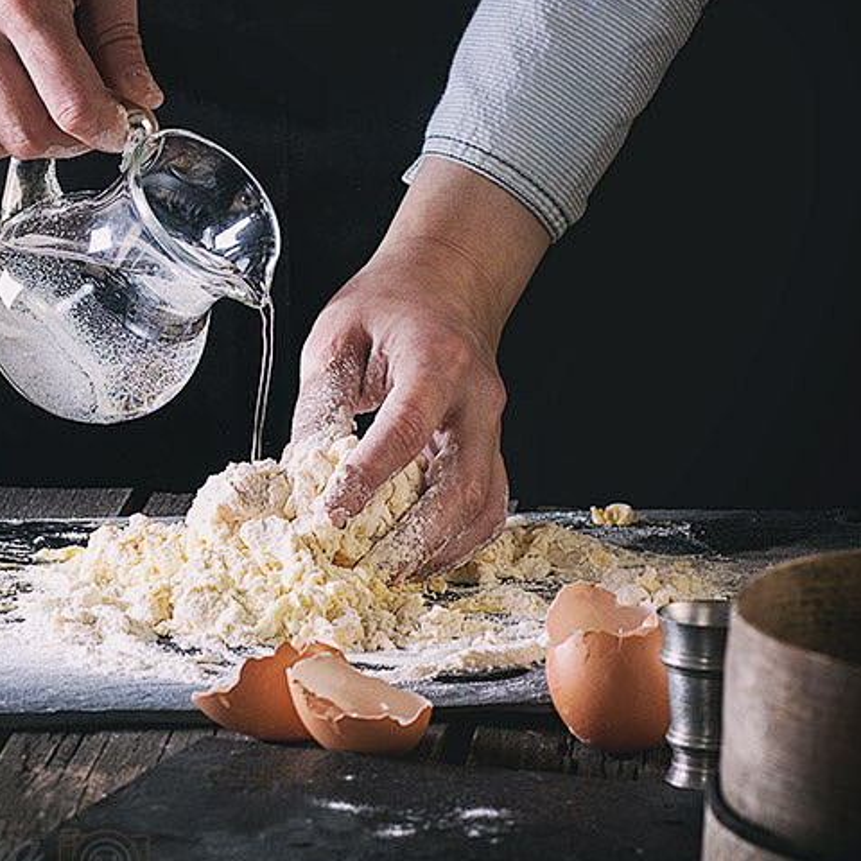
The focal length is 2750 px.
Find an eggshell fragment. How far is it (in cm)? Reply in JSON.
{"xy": [607, 669], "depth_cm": 88.8}
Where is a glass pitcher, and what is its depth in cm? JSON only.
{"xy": [122, 273], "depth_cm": 105.7}
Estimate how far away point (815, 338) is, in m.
1.377
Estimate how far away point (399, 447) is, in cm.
106.3
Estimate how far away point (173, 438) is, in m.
1.393
